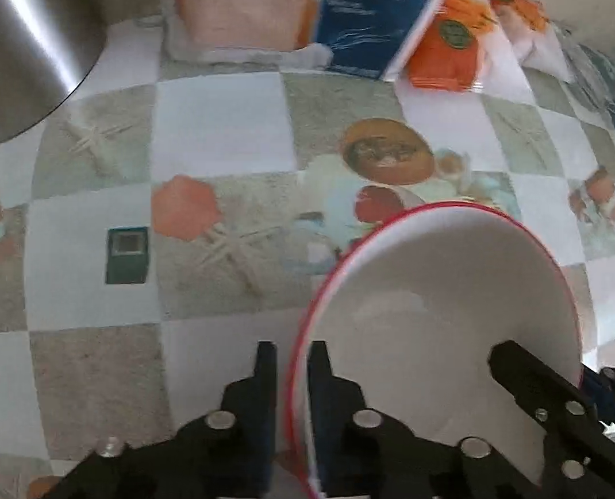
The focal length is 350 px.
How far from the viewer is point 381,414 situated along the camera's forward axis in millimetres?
78

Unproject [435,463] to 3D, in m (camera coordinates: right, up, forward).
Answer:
(0.029, -0.047, 0.064)

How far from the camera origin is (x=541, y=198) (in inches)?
7.57

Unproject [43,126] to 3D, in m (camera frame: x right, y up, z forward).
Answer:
(-0.140, 0.068, 0.141)

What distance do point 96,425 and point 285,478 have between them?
0.280 ft

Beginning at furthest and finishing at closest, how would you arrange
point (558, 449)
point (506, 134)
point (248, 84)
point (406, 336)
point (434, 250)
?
point (506, 134), point (248, 84), point (406, 336), point (434, 250), point (558, 449)

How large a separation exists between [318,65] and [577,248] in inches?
8.10

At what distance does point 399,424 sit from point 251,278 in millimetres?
89

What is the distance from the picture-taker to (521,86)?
184mm

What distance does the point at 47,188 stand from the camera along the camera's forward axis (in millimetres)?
135

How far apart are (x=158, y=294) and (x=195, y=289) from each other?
16mm

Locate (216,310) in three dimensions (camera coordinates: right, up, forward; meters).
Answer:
(-0.037, -0.025, 0.140)

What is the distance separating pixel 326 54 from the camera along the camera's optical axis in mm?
160

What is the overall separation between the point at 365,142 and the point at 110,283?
0.452 feet

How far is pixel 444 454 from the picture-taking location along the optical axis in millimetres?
66

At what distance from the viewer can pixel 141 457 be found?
62 mm

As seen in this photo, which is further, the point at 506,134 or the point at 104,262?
the point at 506,134

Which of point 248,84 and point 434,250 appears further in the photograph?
point 248,84

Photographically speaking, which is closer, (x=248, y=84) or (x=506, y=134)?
(x=248, y=84)

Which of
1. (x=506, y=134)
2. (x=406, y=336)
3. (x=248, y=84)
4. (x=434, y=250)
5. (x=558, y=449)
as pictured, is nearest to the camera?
(x=558, y=449)

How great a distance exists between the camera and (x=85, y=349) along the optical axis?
0.406ft

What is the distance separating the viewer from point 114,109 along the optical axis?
151mm
